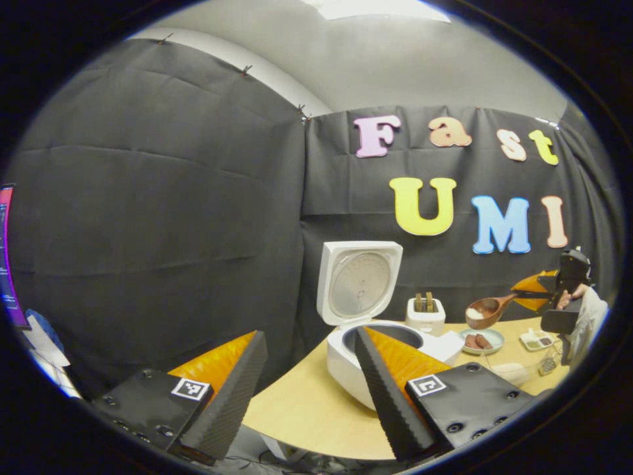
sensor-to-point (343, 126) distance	1.246 meters
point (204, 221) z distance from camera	0.724 meters
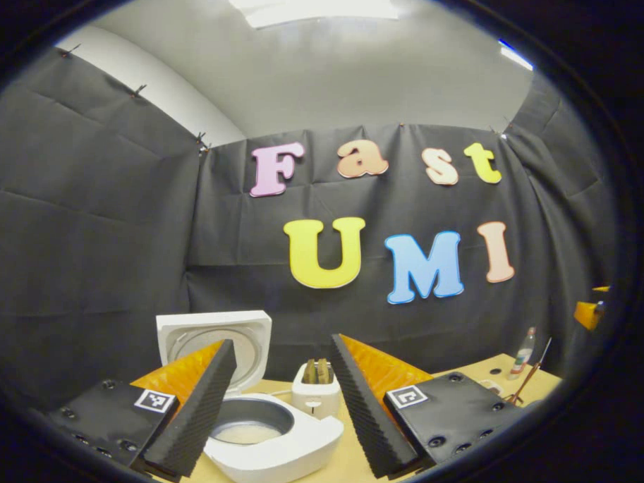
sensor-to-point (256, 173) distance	1.128 meters
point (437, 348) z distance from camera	0.776 meters
